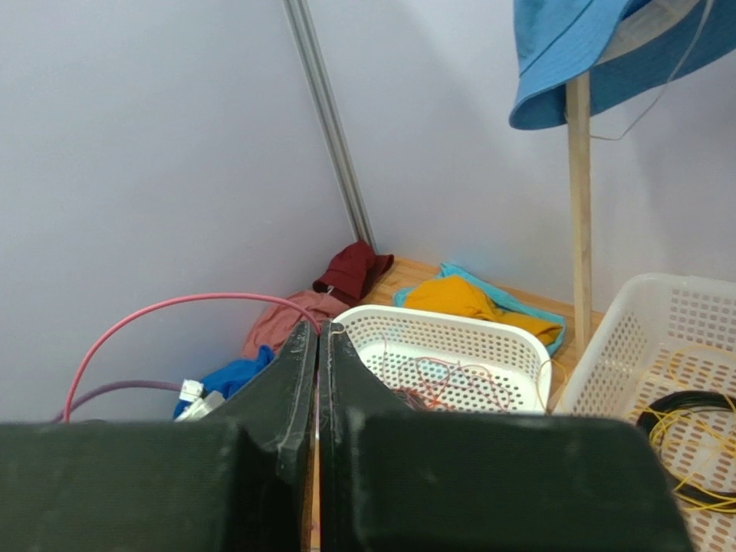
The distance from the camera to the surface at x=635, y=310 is 68.2 cm.
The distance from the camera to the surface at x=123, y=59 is 71.1 cm.
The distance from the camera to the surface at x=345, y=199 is 112.4 cm.
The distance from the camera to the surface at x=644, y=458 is 3.5 cm.
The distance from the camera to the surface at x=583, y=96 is 52.2 cm.
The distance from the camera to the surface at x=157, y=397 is 89.6 cm.
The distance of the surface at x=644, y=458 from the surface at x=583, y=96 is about 56.1 cm.
